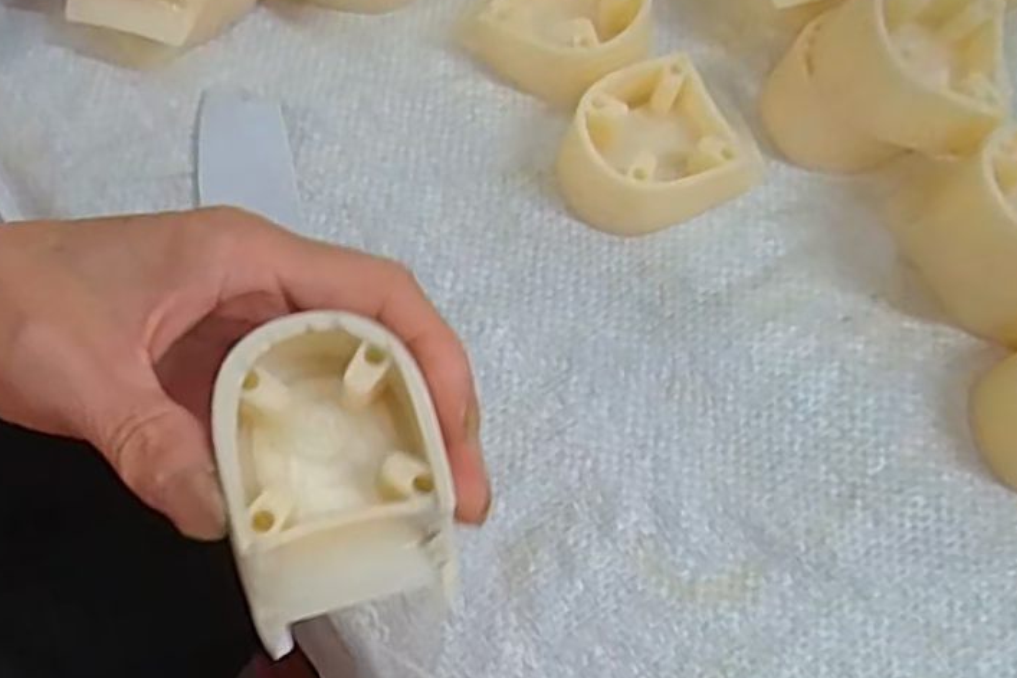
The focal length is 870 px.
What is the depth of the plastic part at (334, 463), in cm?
18.6
